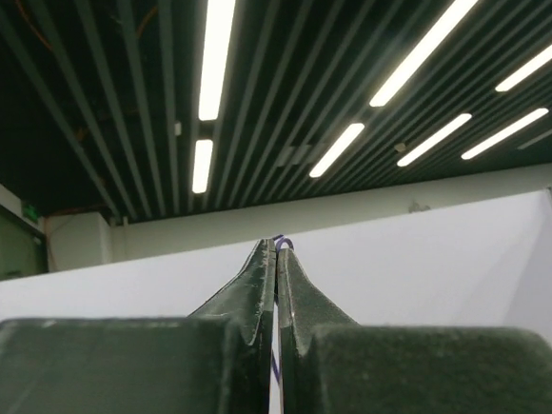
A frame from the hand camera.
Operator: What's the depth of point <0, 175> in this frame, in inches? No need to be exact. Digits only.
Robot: 144
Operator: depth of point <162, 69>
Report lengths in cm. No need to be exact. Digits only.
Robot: 286
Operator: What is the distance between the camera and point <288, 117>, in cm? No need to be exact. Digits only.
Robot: 363
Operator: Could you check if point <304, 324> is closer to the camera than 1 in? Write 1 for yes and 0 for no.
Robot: 0
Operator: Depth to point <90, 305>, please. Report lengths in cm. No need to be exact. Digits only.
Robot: 84
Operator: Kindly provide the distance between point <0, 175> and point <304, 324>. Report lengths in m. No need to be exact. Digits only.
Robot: 4.36
